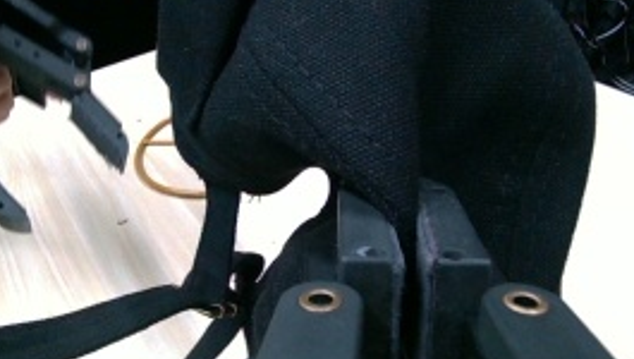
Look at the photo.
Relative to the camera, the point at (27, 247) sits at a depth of 41 cm.
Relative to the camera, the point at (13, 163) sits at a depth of 51 cm.
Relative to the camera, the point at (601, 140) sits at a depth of 43 cm.
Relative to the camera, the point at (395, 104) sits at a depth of 9 cm.
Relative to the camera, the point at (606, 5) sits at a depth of 164 cm.
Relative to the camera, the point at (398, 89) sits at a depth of 9 cm.
